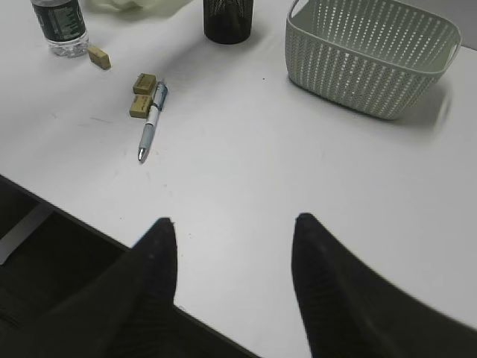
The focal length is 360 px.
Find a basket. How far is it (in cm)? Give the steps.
Position in the image: (363, 74)
Opposite edges: (287, 24), (439, 77)
Size in pixels = √((439 − 287)² + (77 − 24)²) = 161 px
Physical size ≈ 18.7 cm
Depth = focal length × physical size / size in pixels = 360 × 18.7 / 161 = 41.8 cm
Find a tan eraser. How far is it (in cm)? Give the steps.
Position in the image: (98, 56)
Opposite edges: (88, 50), (110, 65)
Size in pixels = √((110 − 88)² + (65 − 50)²) = 27 px
Physical size ≈ 3.7 cm
Depth = focal length × physical size / size in pixels = 360 × 3.7 / 27 = 49.3 cm
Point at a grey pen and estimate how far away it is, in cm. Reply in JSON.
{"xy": [161, 89], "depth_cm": 49.7}
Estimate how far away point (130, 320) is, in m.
0.07
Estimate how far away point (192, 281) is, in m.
0.34
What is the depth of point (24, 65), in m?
0.52
